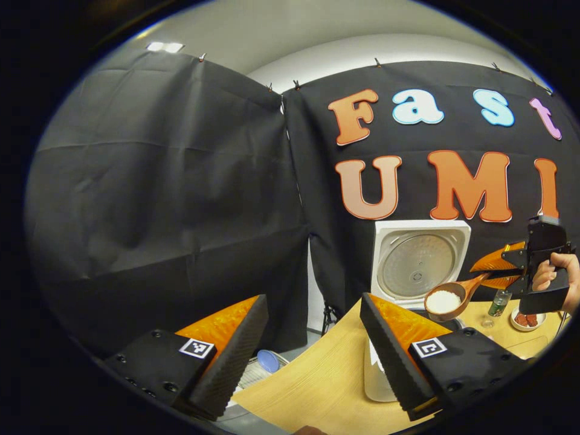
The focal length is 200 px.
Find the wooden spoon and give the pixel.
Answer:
(455,297)

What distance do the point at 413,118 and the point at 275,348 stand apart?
1.669 meters

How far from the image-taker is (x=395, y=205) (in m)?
0.760

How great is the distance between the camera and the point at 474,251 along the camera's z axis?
48.8 cm

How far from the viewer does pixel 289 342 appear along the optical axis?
1.083 metres

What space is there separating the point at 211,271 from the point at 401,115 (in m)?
1.078

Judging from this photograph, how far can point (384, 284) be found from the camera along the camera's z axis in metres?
0.421

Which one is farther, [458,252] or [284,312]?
[284,312]

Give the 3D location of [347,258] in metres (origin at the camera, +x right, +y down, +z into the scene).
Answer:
(0.331, 0.270, 1.060)

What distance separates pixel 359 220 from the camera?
0.926 metres

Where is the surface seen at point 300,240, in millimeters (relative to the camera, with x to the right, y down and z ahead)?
(57, 141, 1050)

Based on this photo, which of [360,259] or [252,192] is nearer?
[252,192]

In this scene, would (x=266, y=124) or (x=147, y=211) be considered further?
(x=266, y=124)

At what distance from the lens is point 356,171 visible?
0.882m

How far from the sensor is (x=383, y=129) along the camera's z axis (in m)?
0.744

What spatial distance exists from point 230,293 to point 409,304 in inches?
23.68

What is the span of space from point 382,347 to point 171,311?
61.4 cm

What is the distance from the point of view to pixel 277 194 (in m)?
0.964
